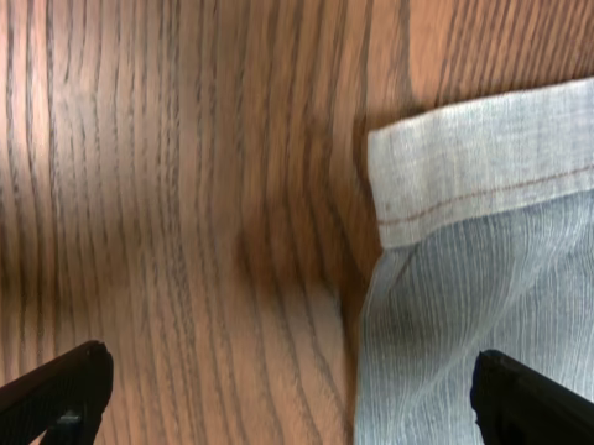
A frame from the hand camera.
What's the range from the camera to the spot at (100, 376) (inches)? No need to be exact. around 4 in
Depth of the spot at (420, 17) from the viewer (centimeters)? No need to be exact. around 12 cm
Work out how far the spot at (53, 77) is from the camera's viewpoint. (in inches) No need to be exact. around 5 in
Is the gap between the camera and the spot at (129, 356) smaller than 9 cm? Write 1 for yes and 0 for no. 0
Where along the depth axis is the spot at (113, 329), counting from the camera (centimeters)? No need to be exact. around 14 cm
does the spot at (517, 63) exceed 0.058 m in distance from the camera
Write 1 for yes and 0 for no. 1
